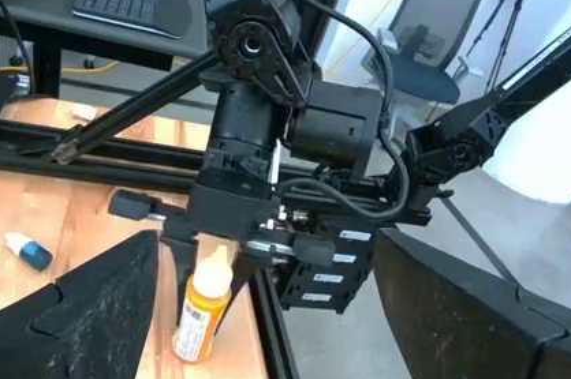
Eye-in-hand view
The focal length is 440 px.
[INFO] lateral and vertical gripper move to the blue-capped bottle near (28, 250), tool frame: Left 18.6 cm and down 14.6 cm
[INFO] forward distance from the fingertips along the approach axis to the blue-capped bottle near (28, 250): 25.7 cm
